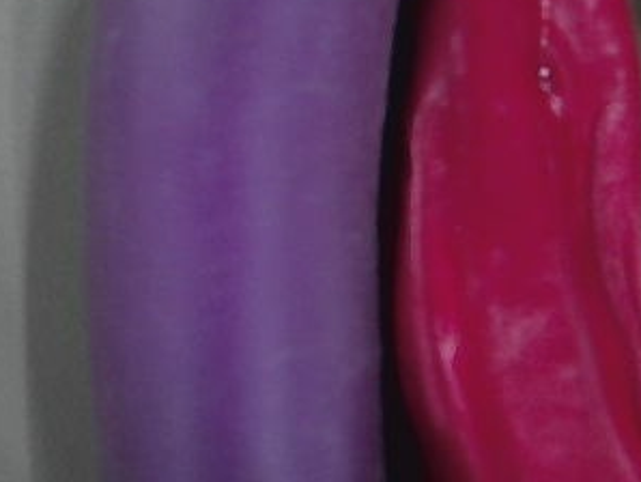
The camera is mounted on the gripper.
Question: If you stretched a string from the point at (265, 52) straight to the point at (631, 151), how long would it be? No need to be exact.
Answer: roughly 0.06 meters

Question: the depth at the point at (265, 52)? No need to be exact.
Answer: Estimated at 0.11 meters.

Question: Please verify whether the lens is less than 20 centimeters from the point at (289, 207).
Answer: Yes

